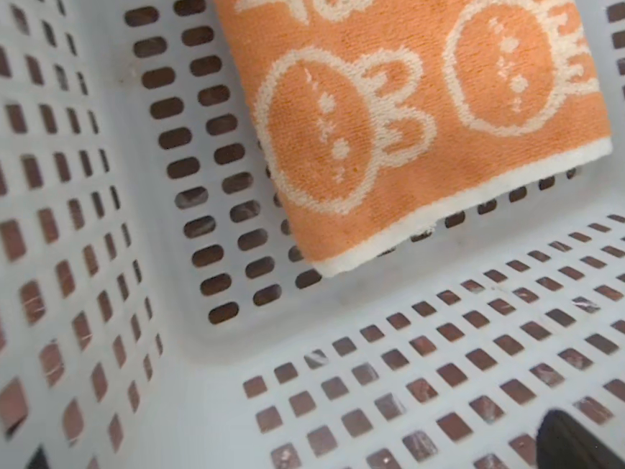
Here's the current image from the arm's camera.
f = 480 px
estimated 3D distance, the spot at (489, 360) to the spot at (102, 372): 0.11 metres
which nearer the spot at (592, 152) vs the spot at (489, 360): the spot at (489, 360)
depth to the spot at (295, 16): 0.15 metres
